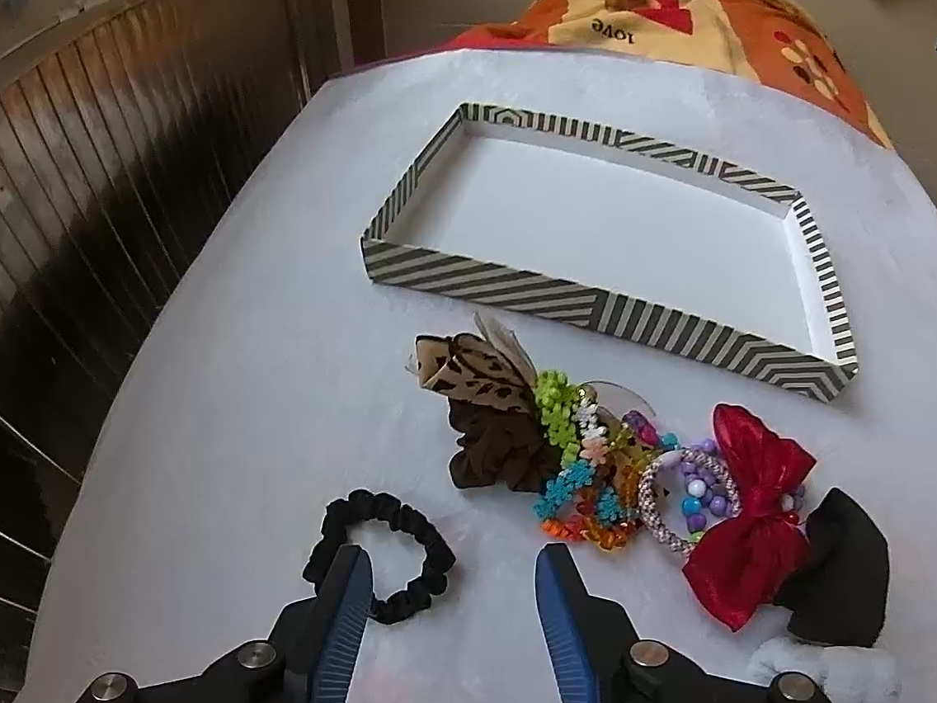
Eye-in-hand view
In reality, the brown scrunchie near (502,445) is 1.8 in wide.
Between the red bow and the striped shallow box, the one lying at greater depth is the striped shallow box.
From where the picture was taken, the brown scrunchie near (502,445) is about 9.1 in away.
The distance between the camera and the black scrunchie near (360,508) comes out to 9.3 in.
